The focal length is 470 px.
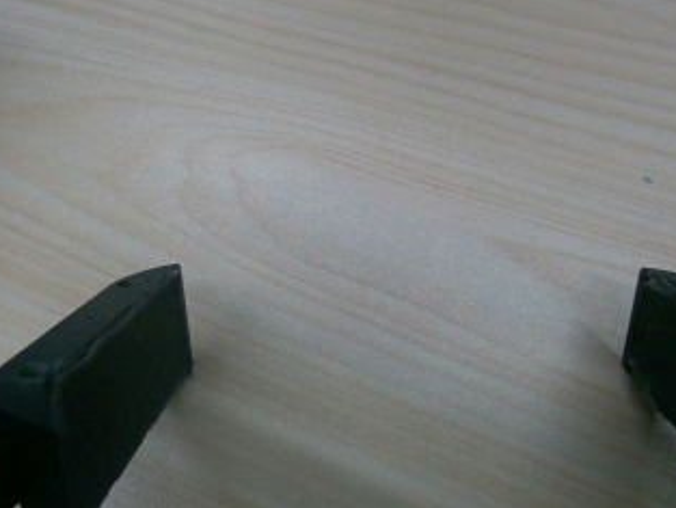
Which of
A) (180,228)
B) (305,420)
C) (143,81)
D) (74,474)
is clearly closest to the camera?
(74,474)

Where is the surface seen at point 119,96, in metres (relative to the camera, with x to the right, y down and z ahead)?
(-0.061, -0.044, 0.135)

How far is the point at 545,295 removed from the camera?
101 millimetres

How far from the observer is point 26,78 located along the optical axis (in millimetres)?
140

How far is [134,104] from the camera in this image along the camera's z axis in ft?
0.436

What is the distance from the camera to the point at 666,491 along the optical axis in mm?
82

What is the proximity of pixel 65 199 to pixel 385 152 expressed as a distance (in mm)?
80

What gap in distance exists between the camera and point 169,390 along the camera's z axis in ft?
0.255

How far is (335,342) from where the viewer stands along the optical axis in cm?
9.8

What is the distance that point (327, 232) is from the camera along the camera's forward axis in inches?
4.36

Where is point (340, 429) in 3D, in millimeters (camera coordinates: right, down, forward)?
(1, 34, 90)

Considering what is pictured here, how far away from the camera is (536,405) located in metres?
0.090

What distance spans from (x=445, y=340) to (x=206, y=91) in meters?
0.094

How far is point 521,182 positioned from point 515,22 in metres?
0.061

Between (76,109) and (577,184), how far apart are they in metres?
0.135

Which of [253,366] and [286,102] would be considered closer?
[253,366]

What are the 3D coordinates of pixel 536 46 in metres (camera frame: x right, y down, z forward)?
(0.060, -0.062, 0.137)

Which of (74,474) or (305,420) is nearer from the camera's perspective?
(74,474)

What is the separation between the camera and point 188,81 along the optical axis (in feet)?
0.447

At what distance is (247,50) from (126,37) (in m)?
0.038

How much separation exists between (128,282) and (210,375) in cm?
3.1

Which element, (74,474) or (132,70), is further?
(132,70)

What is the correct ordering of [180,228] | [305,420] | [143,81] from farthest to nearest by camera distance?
[143,81]
[180,228]
[305,420]
